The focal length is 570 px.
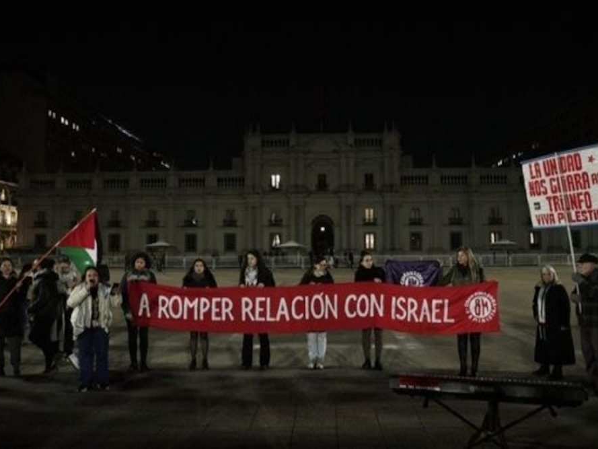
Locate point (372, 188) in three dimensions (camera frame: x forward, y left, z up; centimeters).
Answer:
(5804, -751, 368)

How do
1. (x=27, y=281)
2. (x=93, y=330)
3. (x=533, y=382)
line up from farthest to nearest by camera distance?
(x=27, y=281) > (x=93, y=330) > (x=533, y=382)

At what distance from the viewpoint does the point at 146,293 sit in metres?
9.00

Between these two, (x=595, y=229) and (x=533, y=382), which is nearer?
(x=533, y=382)

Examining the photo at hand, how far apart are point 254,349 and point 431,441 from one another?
5.50 m

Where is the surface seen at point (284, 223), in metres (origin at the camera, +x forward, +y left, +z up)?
(57.71, 1.42, 0.07)

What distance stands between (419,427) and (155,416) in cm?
291

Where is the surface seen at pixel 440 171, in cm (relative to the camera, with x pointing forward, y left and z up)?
(5875, -1452, 539)

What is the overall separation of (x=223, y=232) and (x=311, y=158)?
462 inches

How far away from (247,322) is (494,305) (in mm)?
3692

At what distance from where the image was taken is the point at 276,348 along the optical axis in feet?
35.4

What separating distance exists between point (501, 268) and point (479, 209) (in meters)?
18.1

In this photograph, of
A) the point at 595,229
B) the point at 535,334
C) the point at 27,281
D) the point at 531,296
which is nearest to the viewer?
the point at 27,281

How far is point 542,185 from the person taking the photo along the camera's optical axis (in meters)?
8.95

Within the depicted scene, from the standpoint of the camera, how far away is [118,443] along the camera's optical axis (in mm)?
5555

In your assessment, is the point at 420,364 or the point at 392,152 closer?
the point at 420,364

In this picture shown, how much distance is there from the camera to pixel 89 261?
905 centimetres

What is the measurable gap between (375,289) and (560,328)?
8.63ft

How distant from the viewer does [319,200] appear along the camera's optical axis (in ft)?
191

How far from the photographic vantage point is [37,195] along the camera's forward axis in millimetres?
60876

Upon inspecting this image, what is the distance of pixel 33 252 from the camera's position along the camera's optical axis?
54881 millimetres

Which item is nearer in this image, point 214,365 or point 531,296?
point 214,365

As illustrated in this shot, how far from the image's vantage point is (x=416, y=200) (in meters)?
57.8
